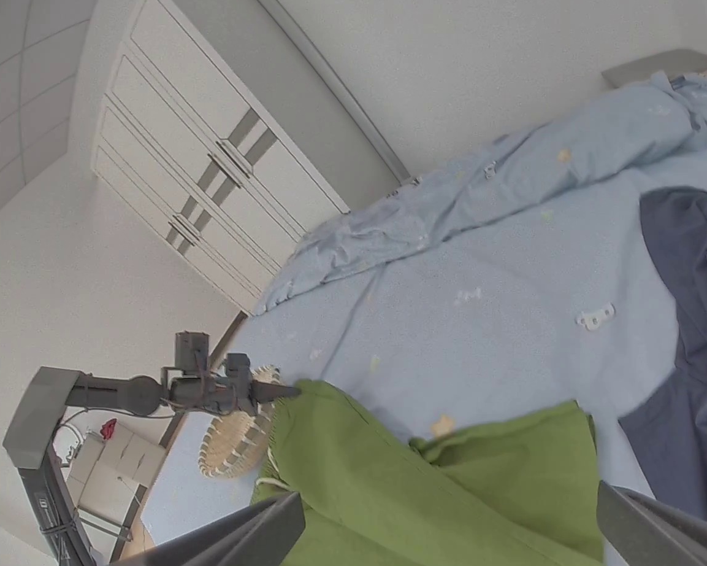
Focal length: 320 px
### Of the two, the spot at pixel (217, 279) and the spot at pixel (564, 527), which is closest to the camera?
the spot at pixel (564, 527)

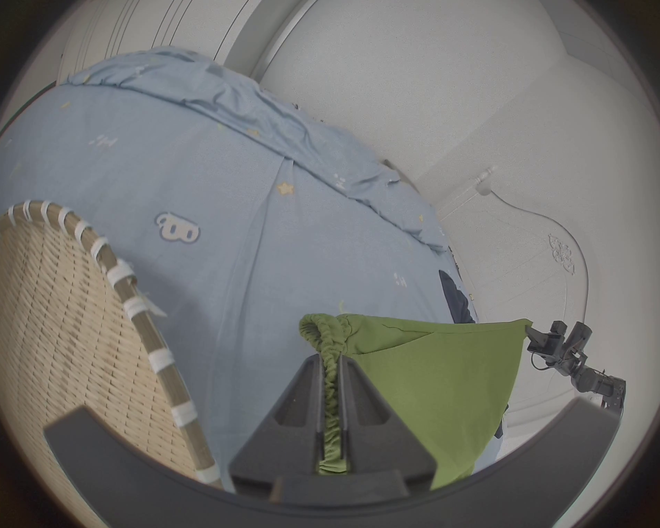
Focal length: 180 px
### Of the two, the spot at pixel (251, 130) and the spot at pixel (233, 357), which is closest to the camera?
the spot at pixel (233, 357)

